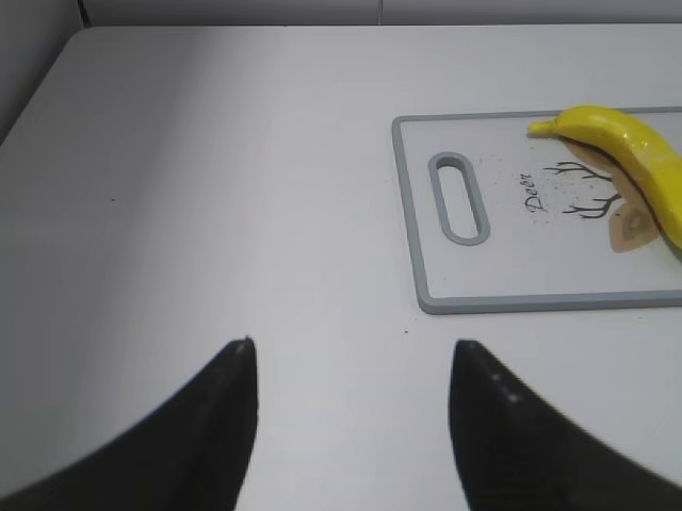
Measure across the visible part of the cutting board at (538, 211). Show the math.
Real span ≈ 20.5 cm
Opposite edges: (405, 216), (647, 207)
Apparent span = sqrt((647 - 405)^2 + (216 - 207)^2) = 242 px
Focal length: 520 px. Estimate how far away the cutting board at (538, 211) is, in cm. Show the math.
Depth = focal length * real span / apparent span = 520 * 20.5 / 242 = 44.0 cm
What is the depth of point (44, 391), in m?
0.356
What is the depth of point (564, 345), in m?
0.374
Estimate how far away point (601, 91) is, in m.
0.563
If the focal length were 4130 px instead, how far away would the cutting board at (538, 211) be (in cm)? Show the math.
Depth = focal length * real span / apparent span = 4130 * 20.5 / 242 = 349.9 cm
